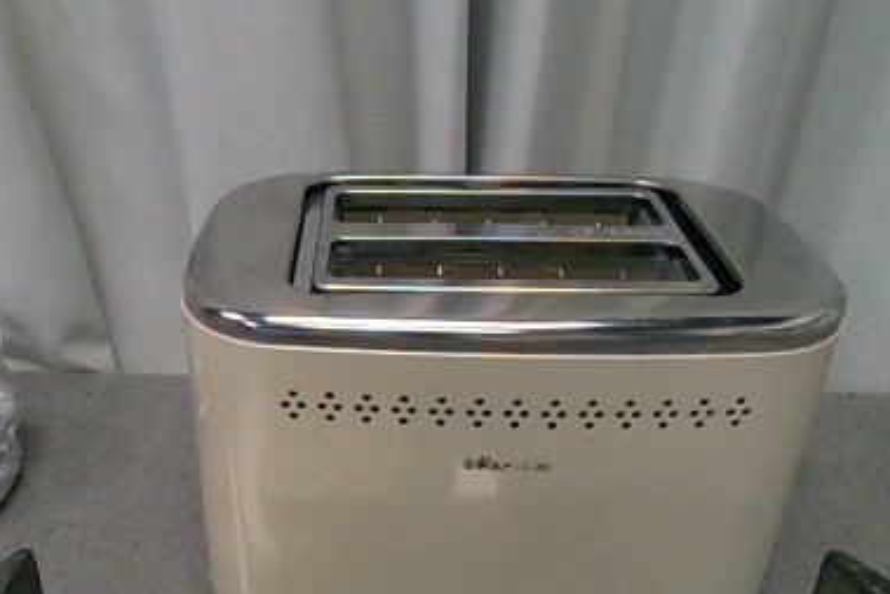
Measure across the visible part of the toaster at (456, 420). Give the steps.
True size ≈ 23.4 cm
Opposite edges: (196, 420), (811, 420)
Size in the image = 811 - 196 = 615 px
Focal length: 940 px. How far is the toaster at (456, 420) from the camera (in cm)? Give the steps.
Depth = focal length * true size / size in the image = 940 * 23.4 / 615 = 35.8 cm
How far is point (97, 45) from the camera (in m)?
0.543
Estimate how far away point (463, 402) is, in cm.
33.4
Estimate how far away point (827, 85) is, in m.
0.571
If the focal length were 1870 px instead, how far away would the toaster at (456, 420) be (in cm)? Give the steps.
Depth = focal length * true size / size in the image = 1870 * 23.4 / 615 = 71.2 cm
